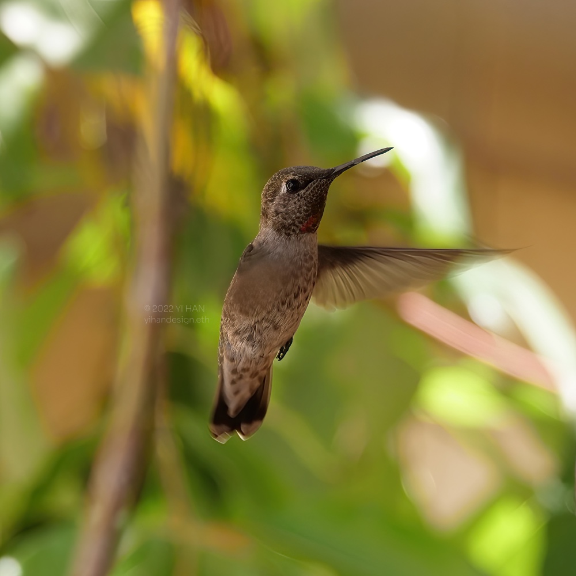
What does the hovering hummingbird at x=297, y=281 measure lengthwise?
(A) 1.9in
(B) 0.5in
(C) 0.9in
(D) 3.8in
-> (D) 3.8in
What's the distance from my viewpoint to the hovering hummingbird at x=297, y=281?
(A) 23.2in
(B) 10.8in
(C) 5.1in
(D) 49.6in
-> (B) 10.8in
